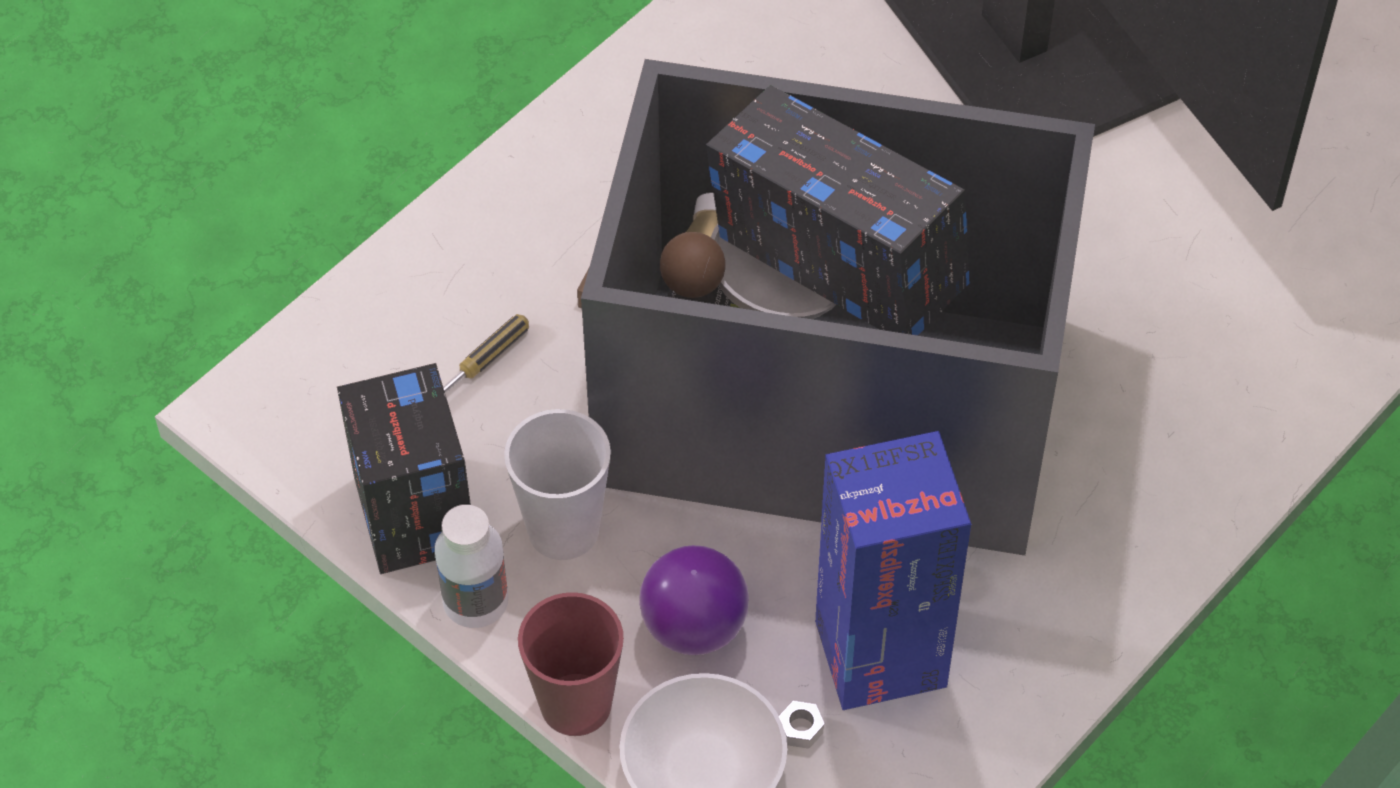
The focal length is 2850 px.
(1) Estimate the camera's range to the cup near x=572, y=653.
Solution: 1.86 metres.
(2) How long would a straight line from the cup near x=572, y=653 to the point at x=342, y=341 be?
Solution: 0.32 metres.
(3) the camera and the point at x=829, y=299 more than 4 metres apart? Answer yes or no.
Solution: No.
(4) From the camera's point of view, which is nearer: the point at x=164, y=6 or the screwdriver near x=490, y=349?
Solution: The screwdriver near x=490, y=349.
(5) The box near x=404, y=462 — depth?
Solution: 1.84 metres.
